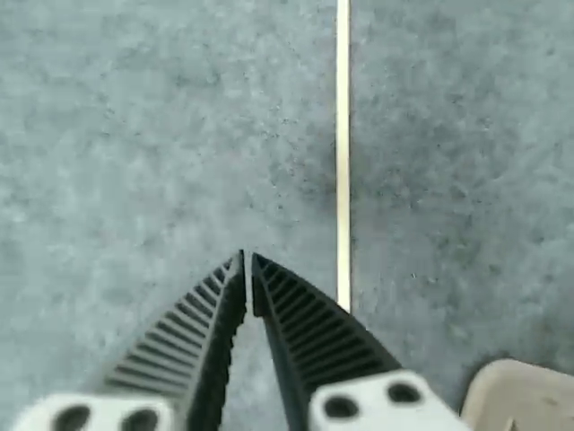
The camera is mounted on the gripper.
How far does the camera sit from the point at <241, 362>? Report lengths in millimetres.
198
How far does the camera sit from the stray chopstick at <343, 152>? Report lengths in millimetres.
198
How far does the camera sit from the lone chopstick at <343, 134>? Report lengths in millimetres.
198
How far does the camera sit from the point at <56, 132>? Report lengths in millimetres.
194
